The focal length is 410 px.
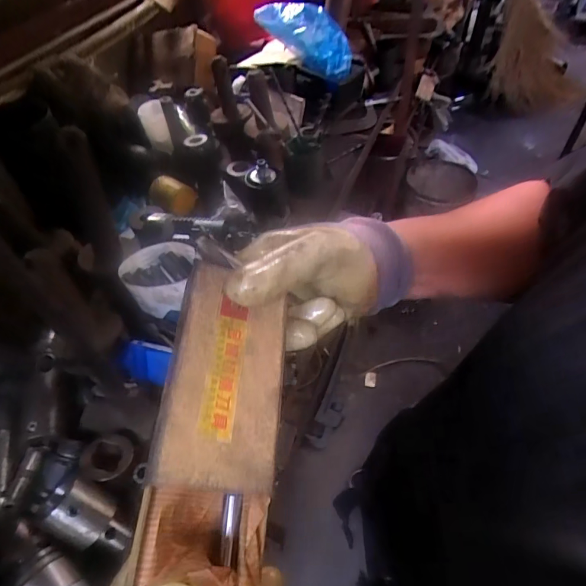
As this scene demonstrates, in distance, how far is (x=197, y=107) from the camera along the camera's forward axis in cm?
87.0

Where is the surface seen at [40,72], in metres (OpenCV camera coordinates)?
(-0.472, -0.412, 0.785)

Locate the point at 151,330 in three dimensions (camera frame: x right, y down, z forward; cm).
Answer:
(-21.1, 5.6, 62.1)

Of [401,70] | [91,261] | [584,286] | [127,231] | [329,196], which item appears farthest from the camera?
[401,70]

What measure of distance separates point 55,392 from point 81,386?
0.179 feet

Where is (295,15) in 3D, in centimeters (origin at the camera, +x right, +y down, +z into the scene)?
(0.6, -60.1, 90.0)

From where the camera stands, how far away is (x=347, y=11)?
1.211 metres

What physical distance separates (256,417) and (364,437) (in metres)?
1.359

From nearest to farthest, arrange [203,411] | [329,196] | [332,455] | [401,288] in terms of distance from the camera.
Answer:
[203,411], [401,288], [329,196], [332,455]

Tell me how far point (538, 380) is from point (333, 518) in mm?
1254

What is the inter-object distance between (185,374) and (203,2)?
1.252 meters

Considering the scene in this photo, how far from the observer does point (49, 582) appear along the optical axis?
43.1 centimetres

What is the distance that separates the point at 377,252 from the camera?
0.926 feet

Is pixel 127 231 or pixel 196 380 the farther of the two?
pixel 127 231

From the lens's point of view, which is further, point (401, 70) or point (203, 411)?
point (401, 70)

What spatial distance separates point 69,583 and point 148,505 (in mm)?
367

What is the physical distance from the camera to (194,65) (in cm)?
98.9

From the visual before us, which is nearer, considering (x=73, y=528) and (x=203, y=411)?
(x=203, y=411)

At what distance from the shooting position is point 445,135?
2.623m

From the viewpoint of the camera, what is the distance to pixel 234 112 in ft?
3.019

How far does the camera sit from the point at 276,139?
0.750 m

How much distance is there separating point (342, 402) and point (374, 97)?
1022 mm

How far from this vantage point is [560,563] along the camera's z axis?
7.67 inches
